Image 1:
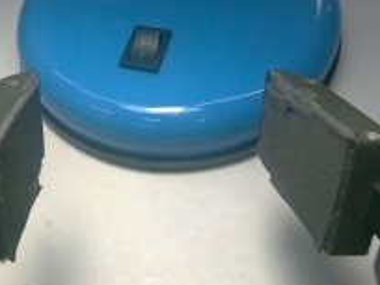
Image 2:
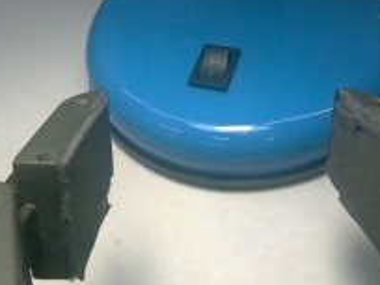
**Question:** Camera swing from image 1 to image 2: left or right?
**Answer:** left

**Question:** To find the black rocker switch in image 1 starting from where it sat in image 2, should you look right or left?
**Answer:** left

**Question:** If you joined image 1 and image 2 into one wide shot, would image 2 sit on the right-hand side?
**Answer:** no

